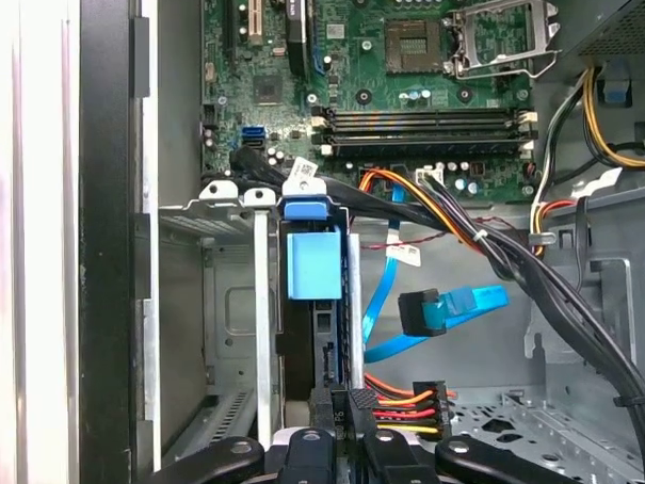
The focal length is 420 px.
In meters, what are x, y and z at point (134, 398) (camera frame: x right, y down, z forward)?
(-0.067, 0.056, 0.149)

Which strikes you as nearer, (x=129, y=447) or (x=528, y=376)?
(x=129, y=447)

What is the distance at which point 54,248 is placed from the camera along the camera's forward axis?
0.323 metres

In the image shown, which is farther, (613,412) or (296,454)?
(613,412)

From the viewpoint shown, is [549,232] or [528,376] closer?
[549,232]

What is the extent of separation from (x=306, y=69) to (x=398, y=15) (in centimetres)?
9.3

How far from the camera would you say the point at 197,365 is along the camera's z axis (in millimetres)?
284

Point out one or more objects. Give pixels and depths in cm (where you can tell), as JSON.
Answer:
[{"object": "disk", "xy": [312, 264], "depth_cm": 16.6}, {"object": "black plug", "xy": [432, 408], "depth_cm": 17.5}, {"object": "loose blue data cable", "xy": [444, 308]}, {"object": "metal drive cage", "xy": [262, 326], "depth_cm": 16.8}]

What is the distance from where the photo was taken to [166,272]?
0.772ft

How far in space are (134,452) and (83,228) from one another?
0.082 metres

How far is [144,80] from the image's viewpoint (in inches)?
6.24

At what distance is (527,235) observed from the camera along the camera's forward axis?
1.023ft

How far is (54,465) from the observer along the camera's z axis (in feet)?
1.024

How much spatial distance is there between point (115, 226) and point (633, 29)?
0.310 metres

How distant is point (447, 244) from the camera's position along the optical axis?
12.88 inches

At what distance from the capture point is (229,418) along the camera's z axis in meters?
0.245

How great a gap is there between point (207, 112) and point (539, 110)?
25.1 centimetres

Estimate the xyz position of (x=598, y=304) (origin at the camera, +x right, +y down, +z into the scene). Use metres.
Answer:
(0.159, 0.036, 0.245)
